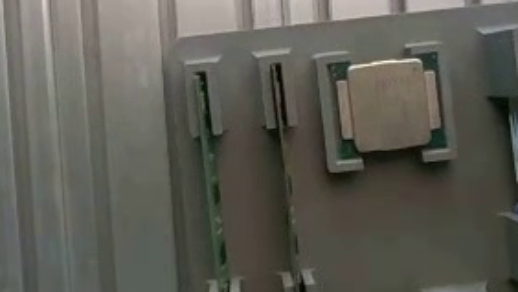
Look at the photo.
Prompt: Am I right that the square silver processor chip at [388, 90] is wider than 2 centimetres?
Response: yep

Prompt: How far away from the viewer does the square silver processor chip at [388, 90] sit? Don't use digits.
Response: thirty-five centimetres

